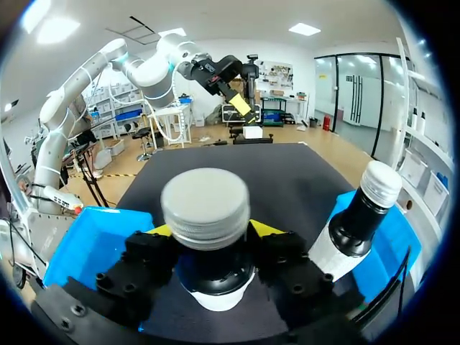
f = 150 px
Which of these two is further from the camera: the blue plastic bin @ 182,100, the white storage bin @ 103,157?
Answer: the blue plastic bin
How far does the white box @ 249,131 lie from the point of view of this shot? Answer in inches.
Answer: 95 inches
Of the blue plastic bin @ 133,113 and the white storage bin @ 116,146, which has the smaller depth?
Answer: the white storage bin
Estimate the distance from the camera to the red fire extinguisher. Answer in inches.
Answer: 135 inches
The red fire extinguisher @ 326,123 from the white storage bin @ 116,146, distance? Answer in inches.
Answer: 206 inches
